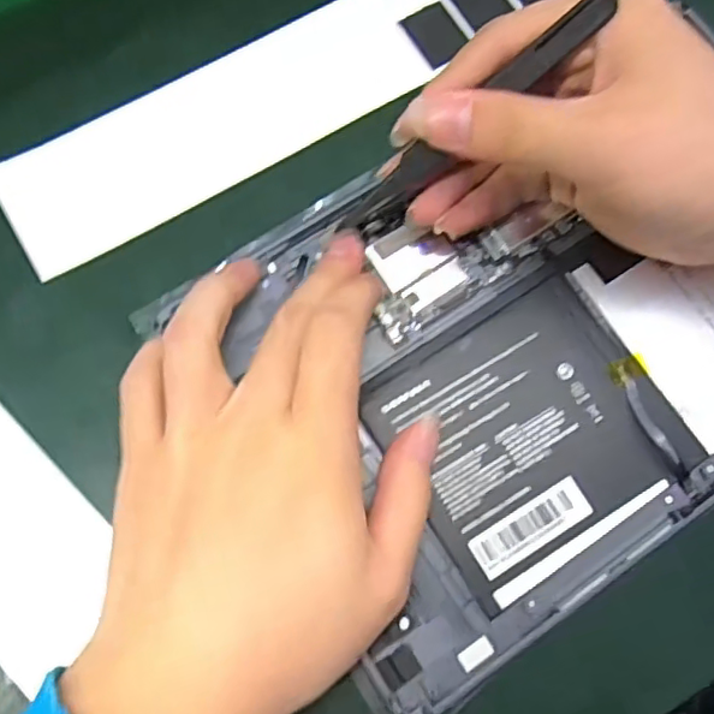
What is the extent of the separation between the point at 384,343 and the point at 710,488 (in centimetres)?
12.7

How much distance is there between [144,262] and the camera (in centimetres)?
29.9

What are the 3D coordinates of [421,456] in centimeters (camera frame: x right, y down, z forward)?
(2.2, 3.3, 23.4)

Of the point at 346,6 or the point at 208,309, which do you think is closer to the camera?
the point at 208,309

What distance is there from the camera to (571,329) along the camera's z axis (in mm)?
257

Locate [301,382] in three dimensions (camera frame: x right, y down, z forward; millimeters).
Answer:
(-17, 8, 215)

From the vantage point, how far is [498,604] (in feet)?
0.768

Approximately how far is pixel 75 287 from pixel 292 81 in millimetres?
132

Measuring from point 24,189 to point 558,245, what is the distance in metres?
0.220

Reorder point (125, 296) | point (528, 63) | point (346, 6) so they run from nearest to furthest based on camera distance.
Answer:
point (528, 63)
point (125, 296)
point (346, 6)

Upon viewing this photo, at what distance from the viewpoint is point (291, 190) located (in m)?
0.311

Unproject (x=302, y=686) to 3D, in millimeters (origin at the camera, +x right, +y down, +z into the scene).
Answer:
(-15, 93, 198)

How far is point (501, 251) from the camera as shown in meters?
0.266

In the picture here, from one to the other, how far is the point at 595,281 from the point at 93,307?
0.200 meters

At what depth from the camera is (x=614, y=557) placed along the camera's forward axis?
0.238 meters

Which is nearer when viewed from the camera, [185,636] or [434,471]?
[185,636]

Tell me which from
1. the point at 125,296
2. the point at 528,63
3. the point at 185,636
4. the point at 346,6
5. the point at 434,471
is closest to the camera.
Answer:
the point at 185,636

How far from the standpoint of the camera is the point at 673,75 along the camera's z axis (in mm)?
202

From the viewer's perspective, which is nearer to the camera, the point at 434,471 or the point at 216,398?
the point at 216,398

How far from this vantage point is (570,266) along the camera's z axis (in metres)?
0.264

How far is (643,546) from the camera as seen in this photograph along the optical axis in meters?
0.238

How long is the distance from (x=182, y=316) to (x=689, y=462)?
18.3 centimetres

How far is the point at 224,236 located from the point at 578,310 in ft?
0.503
